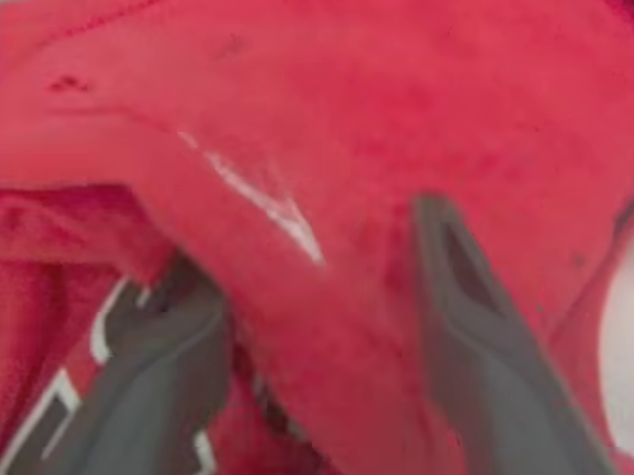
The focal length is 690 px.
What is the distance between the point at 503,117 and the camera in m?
0.129

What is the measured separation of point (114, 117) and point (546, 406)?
7.0 centimetres

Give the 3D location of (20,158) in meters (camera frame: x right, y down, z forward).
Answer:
(-0.043, -0.012, 0.100)

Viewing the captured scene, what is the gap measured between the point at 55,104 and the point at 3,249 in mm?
28

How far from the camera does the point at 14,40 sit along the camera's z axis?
0.126 meters

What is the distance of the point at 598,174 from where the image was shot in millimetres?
129

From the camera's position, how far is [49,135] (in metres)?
0.101

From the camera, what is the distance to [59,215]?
0.360 ft

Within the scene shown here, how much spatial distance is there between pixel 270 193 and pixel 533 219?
0.166ft

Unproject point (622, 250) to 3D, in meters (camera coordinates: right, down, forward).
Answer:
(0.056, 0.002, 0.125)

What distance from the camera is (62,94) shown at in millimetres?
106

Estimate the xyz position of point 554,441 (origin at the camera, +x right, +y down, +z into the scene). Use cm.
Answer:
(2.3, 2.0, 6.9)

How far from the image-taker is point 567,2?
0.472 feet

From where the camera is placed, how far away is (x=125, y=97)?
10.4cm

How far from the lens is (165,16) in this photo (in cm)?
13.7

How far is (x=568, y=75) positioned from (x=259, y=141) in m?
0.071
